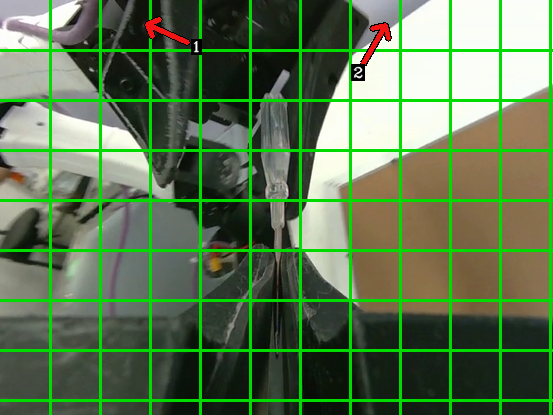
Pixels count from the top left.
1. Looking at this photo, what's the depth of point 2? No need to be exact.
Point 2 lies at roughly 63 cm from the camera.
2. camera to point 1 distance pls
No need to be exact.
Relative to the camera, point 1 sits at a depth of 17 cm.
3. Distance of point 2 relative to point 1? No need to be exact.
The direct distance between point 1 and point 2 works out to 57 cm.
